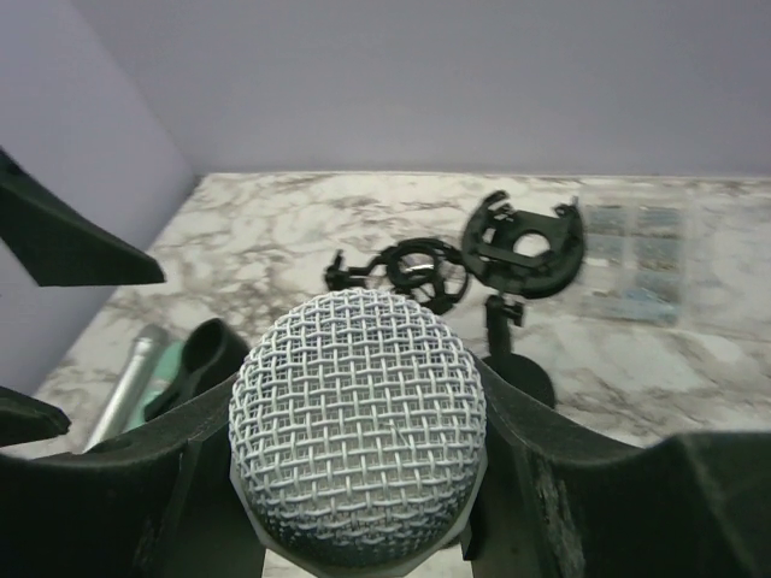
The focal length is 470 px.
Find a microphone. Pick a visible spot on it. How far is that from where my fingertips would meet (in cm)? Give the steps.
Where the fingertips would meet: at (369, 354), depth ≈ 14.9 cm
Microphone: at (357, 402), depth ≈ 8.0 cm
Forward = object depth - fingertip depth = 8.0 - 14.9 = -6.9 cm
Right of the fingertips ≈ 0.1 cm
Down from the fingertips ≈ -0.1 cm
Total distance = √(forward² + right² + down²) = √((-6.9)² + 0.1² + (-0.1)²) = 6.9 cm
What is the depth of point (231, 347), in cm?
38.6
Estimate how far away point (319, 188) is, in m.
0.885
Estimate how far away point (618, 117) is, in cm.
65.0
